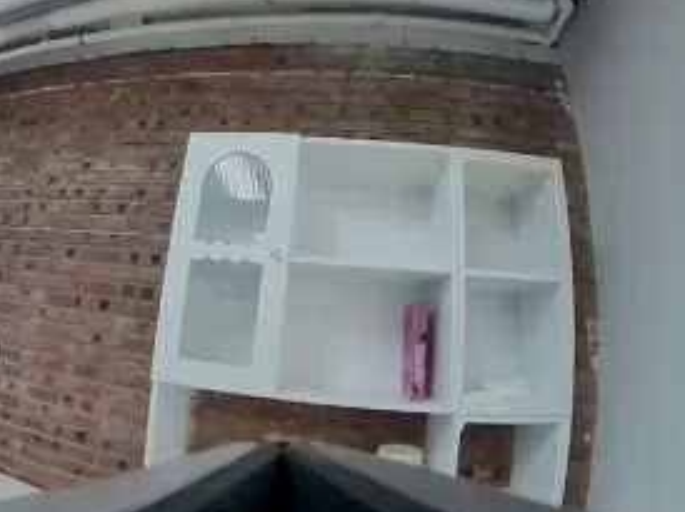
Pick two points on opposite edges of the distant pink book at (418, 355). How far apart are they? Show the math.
Actual size ~ 23.4 cm
Edges: (418, 305), (418, 400)
Apparent size = 400 - 305 = 95 px
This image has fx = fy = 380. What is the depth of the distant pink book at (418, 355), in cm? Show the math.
Distance = focal length * actual size / apparent size = 380 * 23.4 / 95 = 93.6 cm
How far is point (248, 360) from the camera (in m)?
0.83
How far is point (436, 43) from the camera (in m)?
1.32
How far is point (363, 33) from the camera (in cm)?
132.8
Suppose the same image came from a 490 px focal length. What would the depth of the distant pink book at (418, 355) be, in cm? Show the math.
Distance = focal length * actual size / apparent size = 490 * 23.4 / 95 = 120.7 cm
